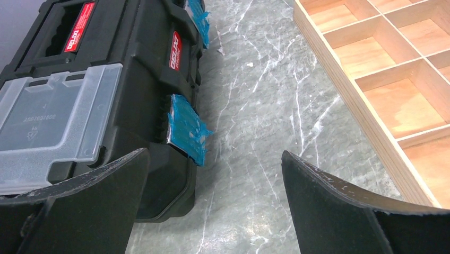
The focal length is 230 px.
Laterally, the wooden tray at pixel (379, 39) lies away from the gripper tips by 290 mm right.
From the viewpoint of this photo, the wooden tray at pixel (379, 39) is 420 mm away.
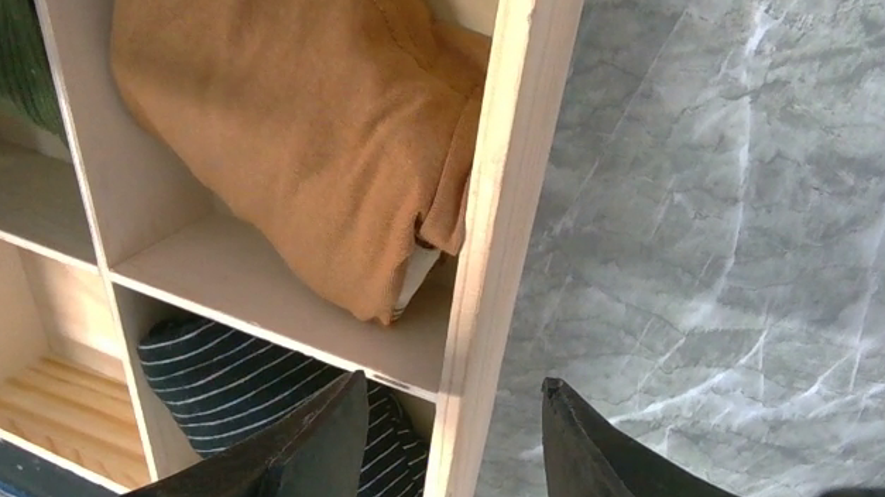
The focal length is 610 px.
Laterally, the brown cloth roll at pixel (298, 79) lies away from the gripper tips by 33 mm left.
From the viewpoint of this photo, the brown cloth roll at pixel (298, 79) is 132 mm away.
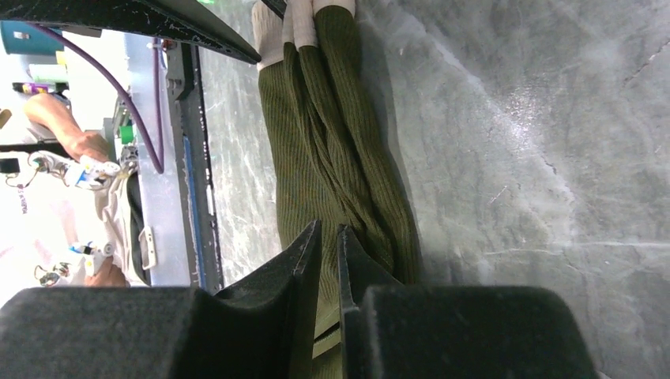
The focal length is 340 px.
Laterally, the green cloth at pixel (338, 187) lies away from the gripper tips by 5 mm right.
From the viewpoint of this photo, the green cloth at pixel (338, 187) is 145 mm away.
